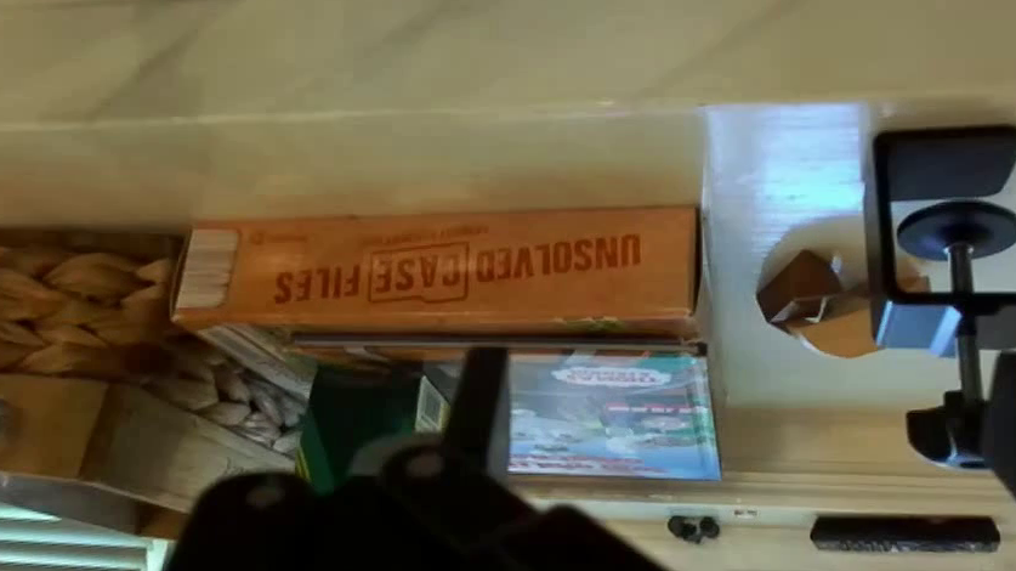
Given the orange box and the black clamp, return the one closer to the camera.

The black clamp.

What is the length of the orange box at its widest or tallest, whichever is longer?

About 25 cm.

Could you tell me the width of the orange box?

About 6 cm.

